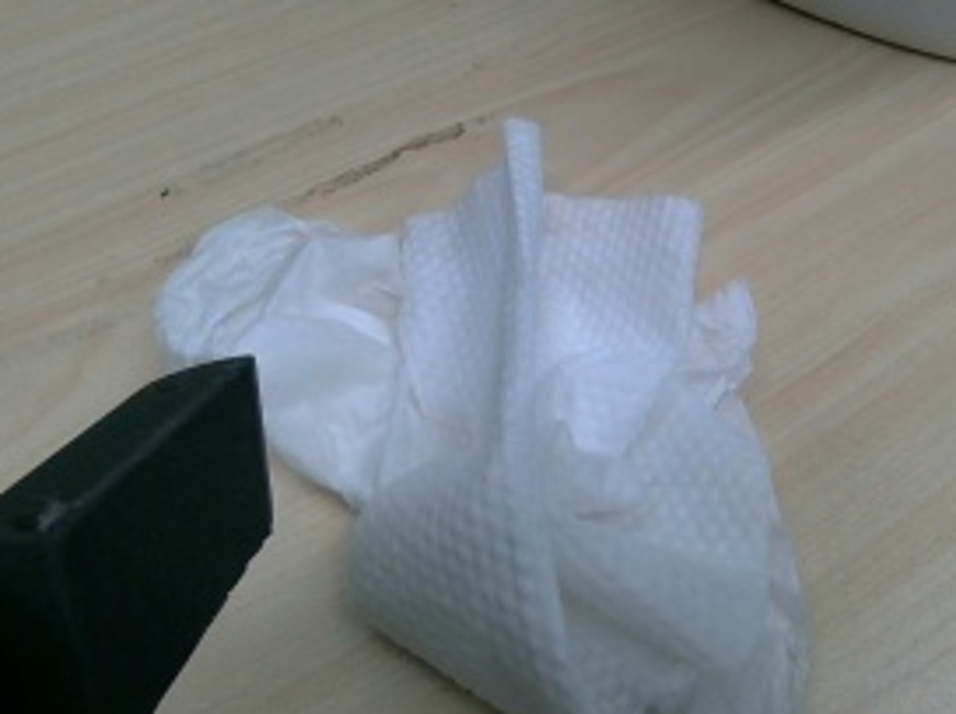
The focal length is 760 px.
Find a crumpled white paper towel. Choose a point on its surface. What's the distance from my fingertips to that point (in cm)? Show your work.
Where the fingertips would meet: pixel (614, 387), depth ~ 11.4 cm
Crumpled white paper towel: pixel (562, 456), depth ~ 14.4 cm
Ahead = object depth - fingertip depth = 14.4 - 11.4 = 3.0 cm
Right of the fingertips ~ -0.7 cm
Down from the fingertips ~ 1.5 cm
Distance = sqrt(ahead**2 + right**2 + down**2) = sqrt(3.0**2 + (-0.7)**2 + 1.5**2) = 3.4 cm
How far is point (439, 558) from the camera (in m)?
0.129
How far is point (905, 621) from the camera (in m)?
0.153
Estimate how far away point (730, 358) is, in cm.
17.4
